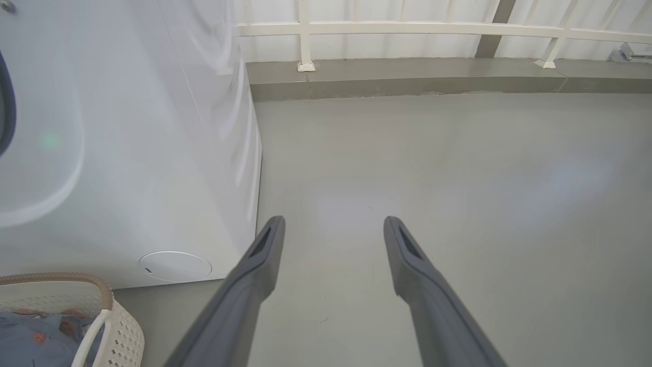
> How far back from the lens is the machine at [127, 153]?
238 mm
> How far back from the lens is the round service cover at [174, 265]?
385 mm
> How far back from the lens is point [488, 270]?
468 mm
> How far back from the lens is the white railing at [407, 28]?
935 mm
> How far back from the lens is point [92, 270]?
368 mm
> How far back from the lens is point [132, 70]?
188 mm
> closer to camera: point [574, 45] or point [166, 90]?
point [166, 90]
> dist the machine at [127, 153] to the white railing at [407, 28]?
1013 mm
